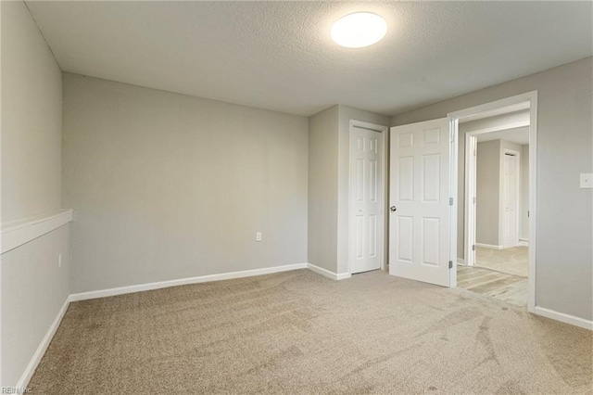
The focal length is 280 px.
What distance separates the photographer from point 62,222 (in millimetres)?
2525

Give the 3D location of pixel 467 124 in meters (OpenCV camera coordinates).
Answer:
(2.78, -1.18, 4.59)

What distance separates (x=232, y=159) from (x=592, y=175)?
3668 mm

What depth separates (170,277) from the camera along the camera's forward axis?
133 inches

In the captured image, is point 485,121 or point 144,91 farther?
point 485,121

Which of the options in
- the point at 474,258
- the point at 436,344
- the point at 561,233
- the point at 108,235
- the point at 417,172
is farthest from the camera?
the point at 474,258

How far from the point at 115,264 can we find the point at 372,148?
11.9 ft

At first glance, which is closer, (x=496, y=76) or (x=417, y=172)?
(x=496, y=76)

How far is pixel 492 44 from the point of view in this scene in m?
2.25

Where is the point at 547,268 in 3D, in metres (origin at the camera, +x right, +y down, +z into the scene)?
(2.35, 0.67, 2.64)

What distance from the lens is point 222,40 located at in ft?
7.39

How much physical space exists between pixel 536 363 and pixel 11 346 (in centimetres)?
313

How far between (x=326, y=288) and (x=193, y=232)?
70.5 inches

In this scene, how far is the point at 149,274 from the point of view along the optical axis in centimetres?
327

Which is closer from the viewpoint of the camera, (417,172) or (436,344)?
(436,344)

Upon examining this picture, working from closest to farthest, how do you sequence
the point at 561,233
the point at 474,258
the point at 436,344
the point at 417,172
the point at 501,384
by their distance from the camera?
1. the point at 501,384
2. the point at 436,344
3. the point at 561,233
4. the point at 417,172
5. the point at 474,258

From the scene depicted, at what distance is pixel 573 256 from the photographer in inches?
97.8

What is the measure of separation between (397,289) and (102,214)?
11.3ft

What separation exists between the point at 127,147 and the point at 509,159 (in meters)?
7.52

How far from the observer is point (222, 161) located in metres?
3.73

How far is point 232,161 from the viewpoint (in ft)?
12.5

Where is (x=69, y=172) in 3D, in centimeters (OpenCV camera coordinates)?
(-233, -26, 289)

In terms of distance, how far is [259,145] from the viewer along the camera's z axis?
4023mm
